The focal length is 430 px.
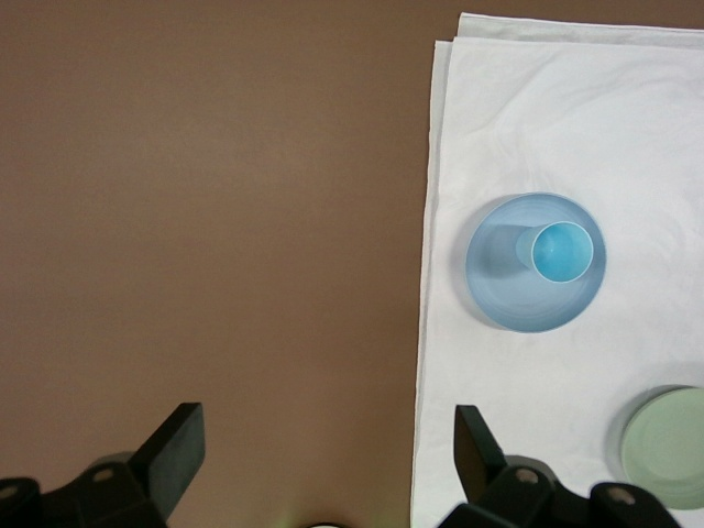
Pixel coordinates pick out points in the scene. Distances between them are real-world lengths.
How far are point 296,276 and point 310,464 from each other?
0.975 feet

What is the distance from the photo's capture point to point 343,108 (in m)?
0.581

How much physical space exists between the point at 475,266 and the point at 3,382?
2.397 ft

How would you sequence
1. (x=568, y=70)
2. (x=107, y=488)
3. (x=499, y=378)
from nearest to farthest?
(x=107, y=488) < (x=568, y=70) < (x=499, y=378)

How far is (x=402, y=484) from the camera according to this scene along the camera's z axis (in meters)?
0.665

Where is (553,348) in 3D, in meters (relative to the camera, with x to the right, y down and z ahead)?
(0.293, 0.117, 0.628)

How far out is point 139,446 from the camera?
658 mm

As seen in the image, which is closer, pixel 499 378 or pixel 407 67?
pixel 407 67

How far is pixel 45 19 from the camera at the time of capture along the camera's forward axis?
0.568 meters

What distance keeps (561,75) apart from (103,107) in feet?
2.057

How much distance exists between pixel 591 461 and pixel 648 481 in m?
0.092

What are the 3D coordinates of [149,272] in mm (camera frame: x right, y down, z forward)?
(-301, 5, 620)

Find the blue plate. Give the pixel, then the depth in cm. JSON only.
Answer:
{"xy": [501, 295], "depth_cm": 60.5}

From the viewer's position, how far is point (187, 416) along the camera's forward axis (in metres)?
0.137

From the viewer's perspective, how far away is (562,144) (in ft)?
1.913

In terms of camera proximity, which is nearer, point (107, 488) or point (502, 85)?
point (107, 488)

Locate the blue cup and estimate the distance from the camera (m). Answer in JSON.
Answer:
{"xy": [564, 251], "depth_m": 0.555}

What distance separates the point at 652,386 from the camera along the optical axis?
2.089 feet

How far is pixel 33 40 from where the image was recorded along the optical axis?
22.53 inches
